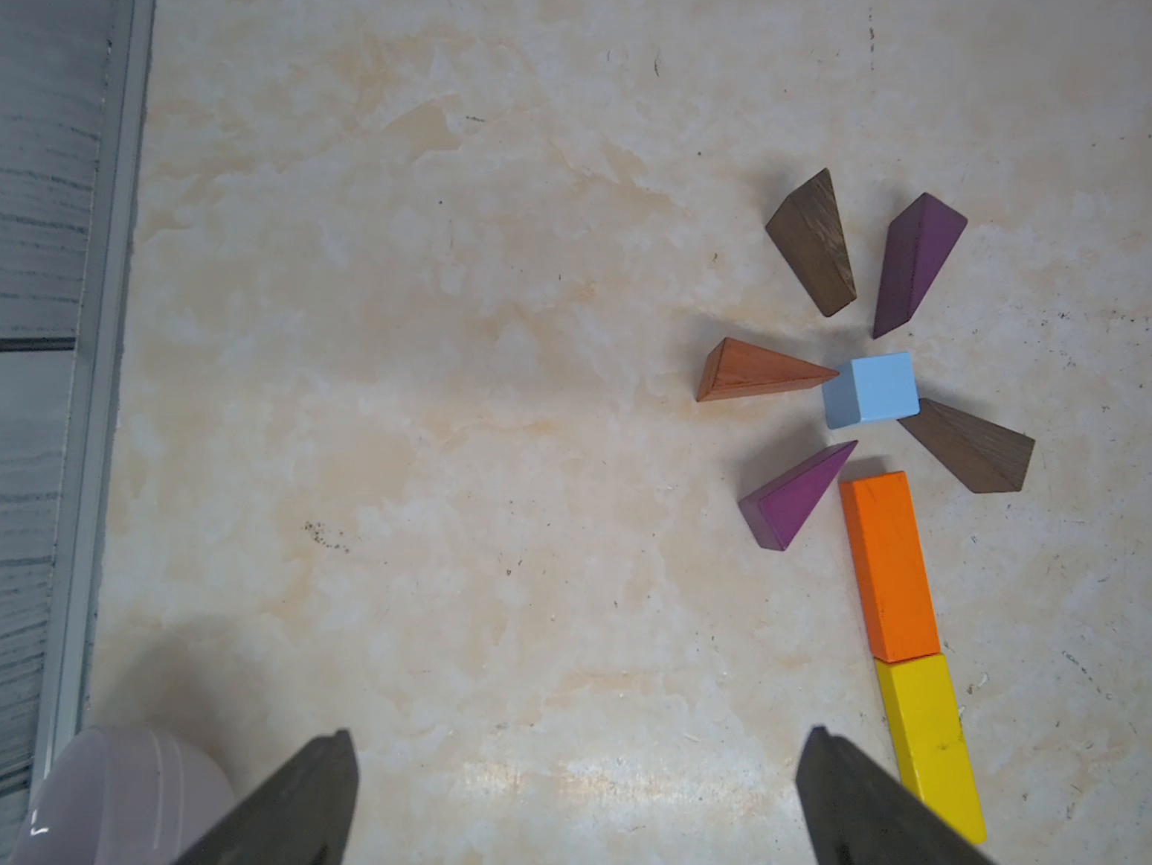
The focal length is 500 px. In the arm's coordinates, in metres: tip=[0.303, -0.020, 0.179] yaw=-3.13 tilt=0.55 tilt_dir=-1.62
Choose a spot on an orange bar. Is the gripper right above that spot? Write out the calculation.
Orange bar: pixel (886, 546)
Where the gripper would land: (553, 600)
Offset right in the picture ≈ 0.169 m
Offset up in the picture ≈ 0.027 m
Picture right, in the arm's axes = (cos(yaw), sin(yaw)) = (cos(-3.13), sin(-3.13)) = (-1.000, -0.012)
Picture up, in the arm's axes = (-sin(yaw), cos(yaw)) = (0.012, -1.000)
Move = offset right × picture right + offset up × picture up = 0.169 × (-1.000, -0.012) + 0.027 × (0.012, -1.000) = (-0.169, -0.029) m
New position = tip + move = (0.303, -0.020) + (-0.169, -0.029) = (0.134, -0.049) m
Distance to move = √((-0.169)² + (-0.029)²) = 0.171 m
Lined up (within 0.02 m)? 0.171 ≥ 0.02, so no
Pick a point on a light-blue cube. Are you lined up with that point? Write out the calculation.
Light-blue cube: pixel (871, 391)
Where the gripper would land: (553, 600)
Offset right in the picture ≈ 0.155 m
Offset up in the picture ≈ 0.097 m
Picture right, in the arm's axes = (cos(yaw), sin(yaw)) = (cos(-3.13), sin(-3.13)) = (-1.000, -0.012)
Picture up, in the arm's axes = (-sin(yaw), cos(yaw)) = (0.012, -1.000)
Move = offset right × picture right + offset up × picture up = 0.155 × (-1.000, -0.012) + 0.097 × (0.012, -1.000) = (-0.154, -0.099) m
New position = tip + move = (0.303, -0.020) + (-0.154, -0.099) = (0.149, -0.119) m
Distance to move = √((-0.154)² + (-0.099)²) = 0.183 m
Lined up (within 0.02 m)? 0.183 ≥ 0.02, so no
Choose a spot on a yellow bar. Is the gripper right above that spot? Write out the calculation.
Yellow bar: pixel (935, 769)
Where the gripper would land: (553, 600)
Offset right in the picture ≈ 0.192 m
Offset up in the picture ≈ -0.078 m
Picture right, in the arm's axes = (cos(yaw), sin(yaw)) = (cos(-3.13), sin(-3.13)) = (-1.000, -0.012)
Picture up, in the arm's axes = (-sin(yaw), cos(yaw)) = (0.012, -1.000)
Move = offset right × picture right + offset up × picture up = 0.192 × (-1.000, -0.012) + (-0.078) × (0.012, -1.000) = (-0.193, 0.076) m
New position = tip + move = (0.303, -0.020) + (-0.193, 0.076) = (0.110, 0.056) m
Distance to move = √((-0.193)² + 0.076²) = 0.207 m
Lined up (within 0.02 m)? 0.207 ≥ 0.02, so no
